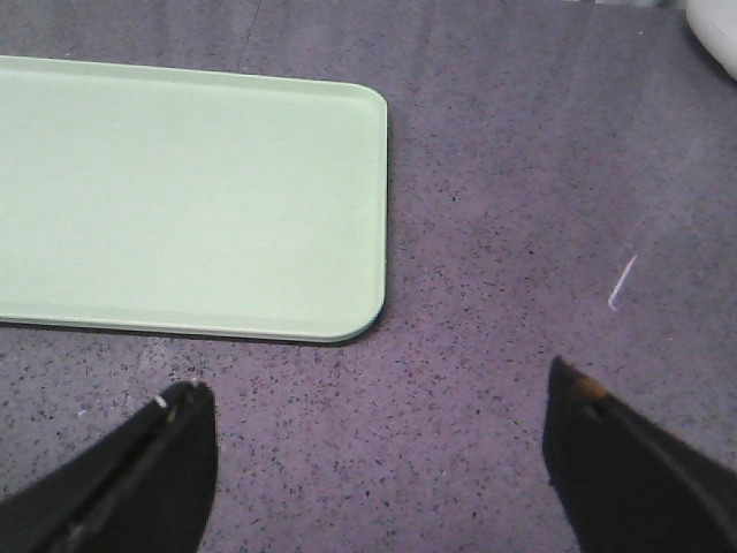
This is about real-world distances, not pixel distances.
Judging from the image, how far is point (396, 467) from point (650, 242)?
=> About 24.7 centimetres.
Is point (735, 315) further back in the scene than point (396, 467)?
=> Yes.
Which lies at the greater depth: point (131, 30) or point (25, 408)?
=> Point (131, 30), it's more distant.
